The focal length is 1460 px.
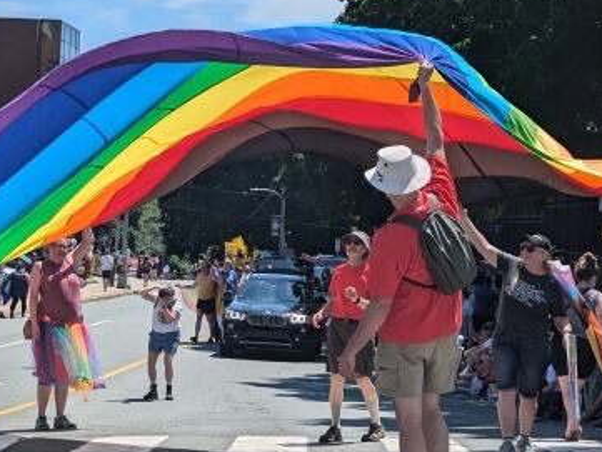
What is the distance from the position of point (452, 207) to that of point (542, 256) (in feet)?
10.5

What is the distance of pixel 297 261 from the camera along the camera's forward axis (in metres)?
42.5

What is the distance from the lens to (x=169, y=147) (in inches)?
524

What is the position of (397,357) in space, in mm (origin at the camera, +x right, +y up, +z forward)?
(505, -688, 7672)

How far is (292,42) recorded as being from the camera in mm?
10794

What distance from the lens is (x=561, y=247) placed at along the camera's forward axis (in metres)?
24.3

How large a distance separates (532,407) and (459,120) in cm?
300

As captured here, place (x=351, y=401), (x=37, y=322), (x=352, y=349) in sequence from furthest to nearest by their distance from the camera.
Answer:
(x=351, y=401), (x=37, y=322), (x=352, y=349)

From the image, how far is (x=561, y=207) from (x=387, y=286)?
51.0ft

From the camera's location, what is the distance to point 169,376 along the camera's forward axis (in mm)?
17541

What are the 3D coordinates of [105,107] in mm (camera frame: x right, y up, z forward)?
(-1580, 959, 11755)

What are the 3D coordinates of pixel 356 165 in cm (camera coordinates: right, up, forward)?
(61, 67, 1628)

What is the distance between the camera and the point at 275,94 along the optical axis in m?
13.4

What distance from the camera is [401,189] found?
302 inches

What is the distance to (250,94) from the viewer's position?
13.2m

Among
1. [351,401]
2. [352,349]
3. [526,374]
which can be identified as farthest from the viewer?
[351,401]

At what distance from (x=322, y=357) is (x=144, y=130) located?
15.5 m

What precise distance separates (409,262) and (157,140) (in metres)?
5.79

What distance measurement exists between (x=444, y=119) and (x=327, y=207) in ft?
117

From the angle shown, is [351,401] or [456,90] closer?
[456,90]

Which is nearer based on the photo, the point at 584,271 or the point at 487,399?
the point at 584,271

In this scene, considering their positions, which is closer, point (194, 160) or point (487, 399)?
point (194, 160)

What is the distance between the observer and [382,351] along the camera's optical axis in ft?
25.3
